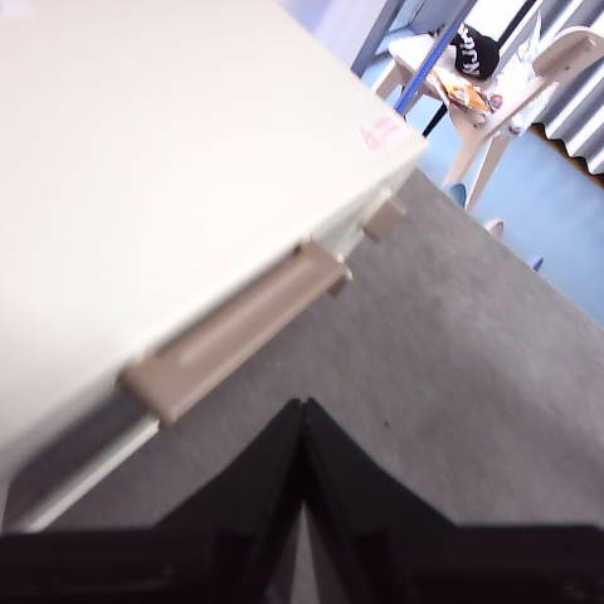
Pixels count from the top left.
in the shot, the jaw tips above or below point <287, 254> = below
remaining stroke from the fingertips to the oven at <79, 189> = 0.14 m
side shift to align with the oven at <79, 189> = 0.09 m left
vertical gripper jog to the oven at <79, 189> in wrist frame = 0.03 m up
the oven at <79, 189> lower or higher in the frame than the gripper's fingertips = higher
